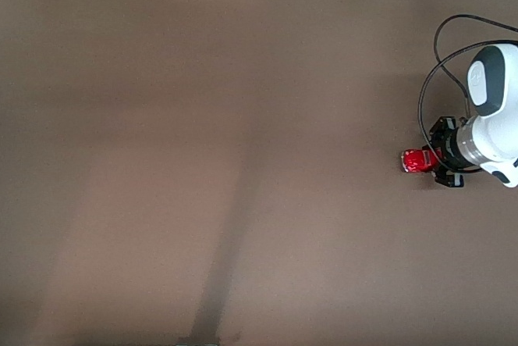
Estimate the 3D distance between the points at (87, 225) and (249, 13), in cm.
60.0
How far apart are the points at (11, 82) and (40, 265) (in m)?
0.410
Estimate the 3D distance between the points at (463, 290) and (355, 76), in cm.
48.7
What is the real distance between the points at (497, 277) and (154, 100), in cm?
78.7
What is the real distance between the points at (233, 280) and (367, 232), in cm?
28.8
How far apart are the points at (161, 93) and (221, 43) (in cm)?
18.3
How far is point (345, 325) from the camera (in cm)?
97.9
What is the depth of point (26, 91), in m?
1.136
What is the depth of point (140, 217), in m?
1.043
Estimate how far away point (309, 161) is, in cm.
108.3
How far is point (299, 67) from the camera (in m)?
1.150
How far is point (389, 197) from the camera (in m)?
1.056
